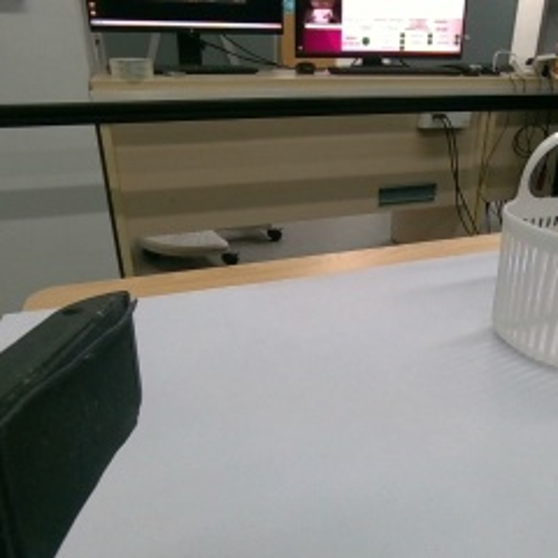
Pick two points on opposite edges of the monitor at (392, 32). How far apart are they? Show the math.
Actual size ≈ 59.5 cm
Opposite edges: (296, 32), (463, 32)
Apparent size = 463 − 296 = 167 px
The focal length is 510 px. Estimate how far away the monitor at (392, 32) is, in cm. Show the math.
Distance = focal length × actual size ÷ apparent size = 510 × 59.5 ÷ 167 = 181.7 cm
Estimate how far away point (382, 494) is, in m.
0.235
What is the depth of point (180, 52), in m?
1.693
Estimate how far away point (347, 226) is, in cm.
243.2
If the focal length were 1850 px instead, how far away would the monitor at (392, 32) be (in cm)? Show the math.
Distance = focal length × actual size ÷ apparent size = 1850 × 59.5 ÷ 167 = 659.1 cm
